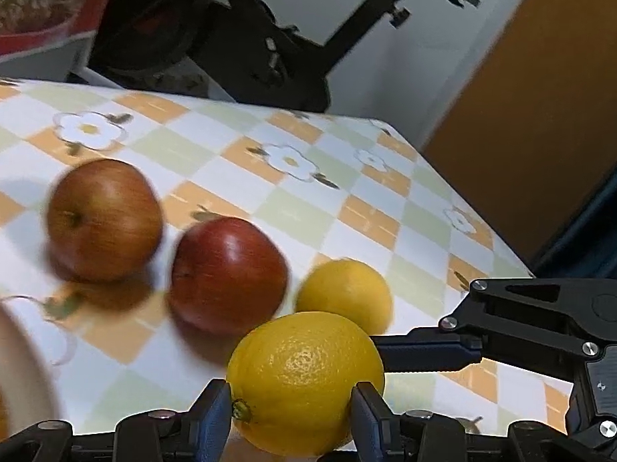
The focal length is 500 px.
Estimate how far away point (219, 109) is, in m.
0.458
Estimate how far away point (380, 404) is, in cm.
12.6
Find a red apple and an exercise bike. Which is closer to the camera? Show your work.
Red apple: at (229, 273), depth ≈ 22.5 cm
Exercise bike: at (162, 17), depth ≈ 116.7 cm
Comparison: 22.5 < 116.7
Closer: red apple
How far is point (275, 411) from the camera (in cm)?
15.2
